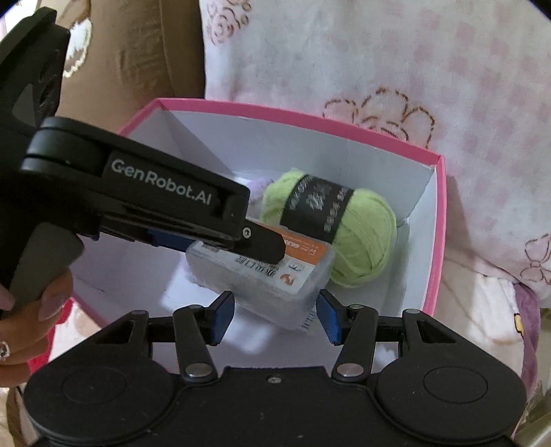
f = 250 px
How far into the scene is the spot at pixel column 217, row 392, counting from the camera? ~5 cm
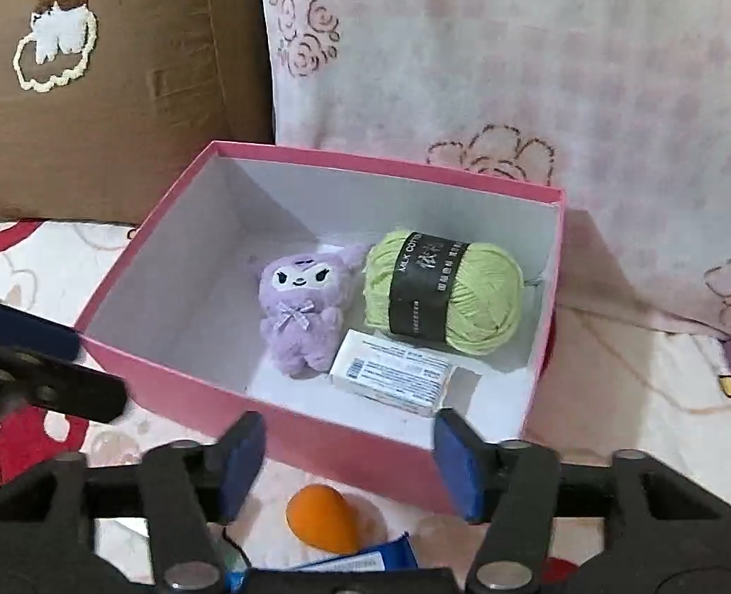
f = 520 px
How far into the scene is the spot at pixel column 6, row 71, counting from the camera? ~44 cm
